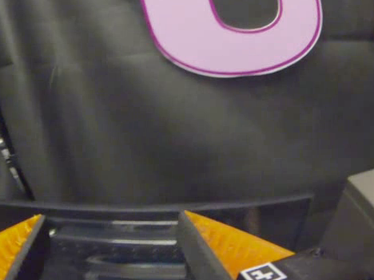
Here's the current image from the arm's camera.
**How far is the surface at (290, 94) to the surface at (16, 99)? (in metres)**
The real-world distance between the surface at (290, 94) and the surface at (16, 99) is approximately 0.431 meters.

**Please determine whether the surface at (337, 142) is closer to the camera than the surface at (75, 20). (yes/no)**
no

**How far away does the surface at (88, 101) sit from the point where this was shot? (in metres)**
The estimated depth of the surface at (88, 101) from the camera is 0.376 meters.

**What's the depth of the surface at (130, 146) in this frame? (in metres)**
The camera's distance to the surface at (130, 146) comes out to 0.409 meters.

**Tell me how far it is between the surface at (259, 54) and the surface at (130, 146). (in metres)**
The estimated distance from the surface at (130, 146) to the surface at (259, 54) is 0.253 meters.

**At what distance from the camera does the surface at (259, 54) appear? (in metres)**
The surface at (259, 54) is at a depth of 0.342 meters.

